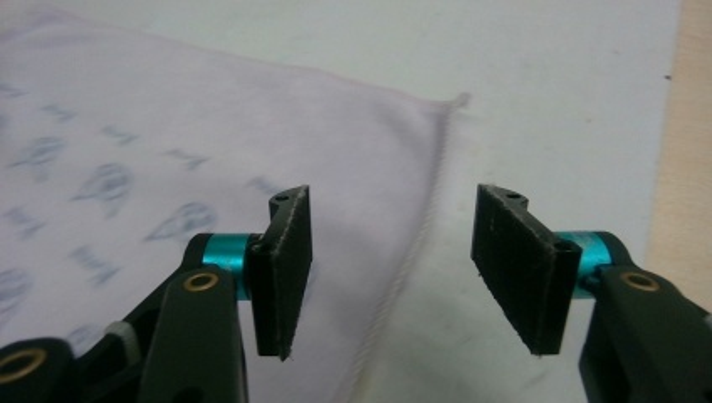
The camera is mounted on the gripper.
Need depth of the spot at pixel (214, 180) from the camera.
173 millimeters.
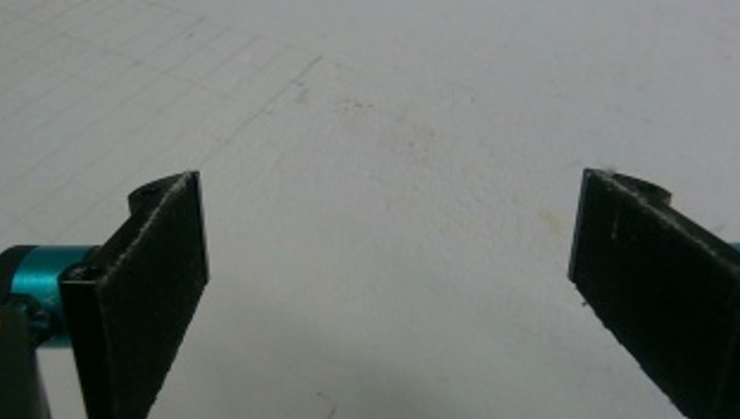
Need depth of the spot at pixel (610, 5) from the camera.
282 millimeters.
